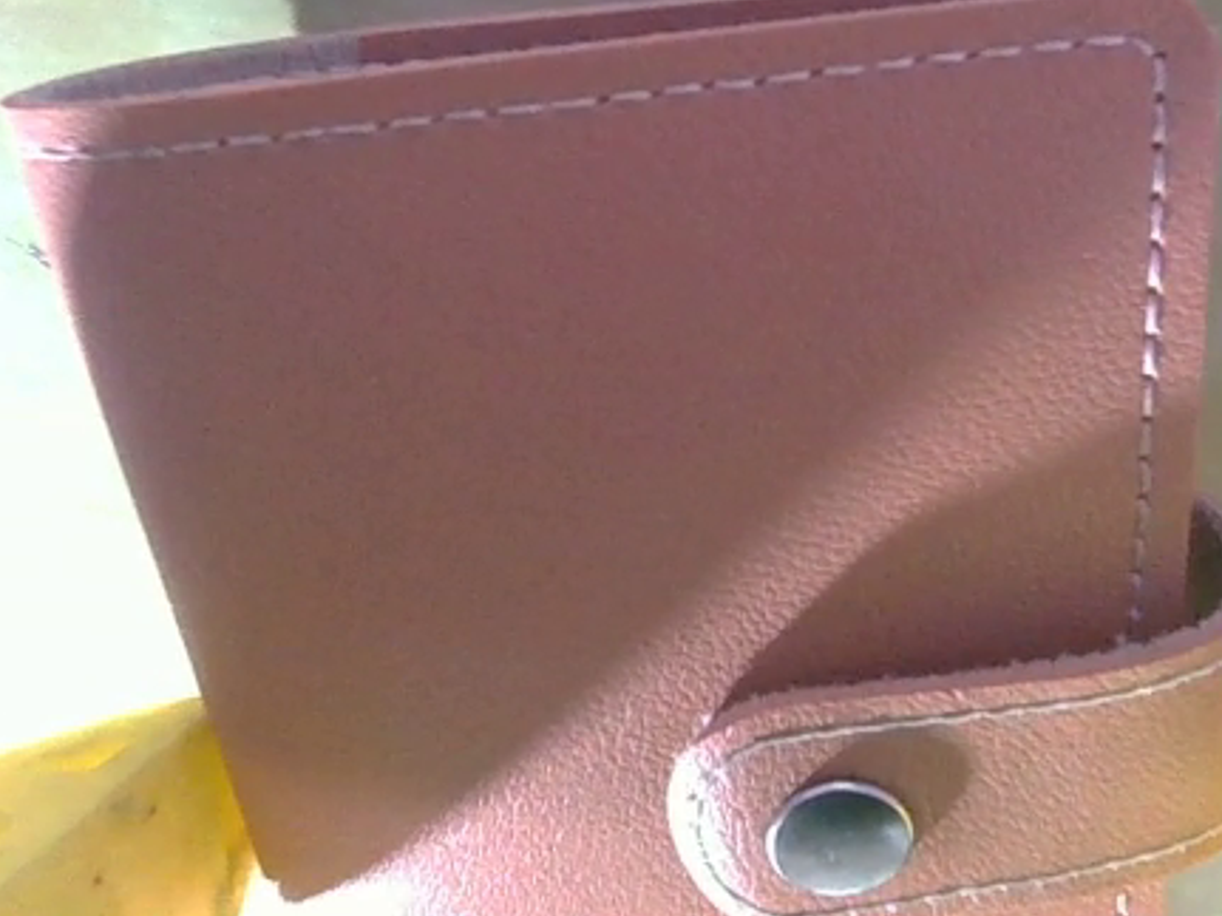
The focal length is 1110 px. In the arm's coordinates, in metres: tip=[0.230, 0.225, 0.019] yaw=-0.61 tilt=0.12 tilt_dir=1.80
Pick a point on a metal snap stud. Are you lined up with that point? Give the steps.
Metal snap stud: at (843, 838)
Spot straight below the gripper: (748, 740)
Offset right in the image: about 0.008 m
Offset up in the image: about 0.006 m (as if seen from straight overhead; perspective puts the point's pixel below the landing spot)
Image right, in the arm's axes = (cos(yaw), sin(yaw)) = (cos(-0.61), sin(-0.61)) = (0.820, -0.573)
Image up, in the arm's axes = (-sin(yaw), cos(yaw)) = (0.573, 0.820)
Move = offset right * image right + offset up * image up = 0.008 * (0.820, -0.573) + 0.006 * (0.573, 0.820) = (0.010, 0.000) m
New position = tip + move = (0.230, 0.225) + (0.010, 0.000) = (0.240, 0.225) m
Length of the move = sqrt(0.010^2 + 0.000^2) = 0.010 m
Lined up (within 0.02 m)? 0.010 < 0.02, so yes
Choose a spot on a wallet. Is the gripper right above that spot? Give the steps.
Wallet: at (653, 412)
Spot straight below the gripper: (748, 740)
Offset right in the image: about -0.004 m
Offset up in the image: about 0.037 m
Image right, in the arm's axes = (cos(yaw), sin(yaw)) = (cos(-0.61), sin(-0.61)) = (0.820, -0.573)
Image up, in the arm's axes = (-sin(yaw), cos(yaw)) = (0.573, 0.820)
Move = offset right * image right + offset up * image up = -0.004 * (0.820, -0.573) + 0.037 * (0.573, 0.820) = (0.018, 0.033) m
New position = tip + move = (0.230, 0.225) + (0.018, 0.033) = (0.248, 0.258) m
Length of the move = sqrt(0.018^2 + 0.033^2) = 0.038 m
Lined up (within 0.02 m)? 0.038 >= 0.02, so no
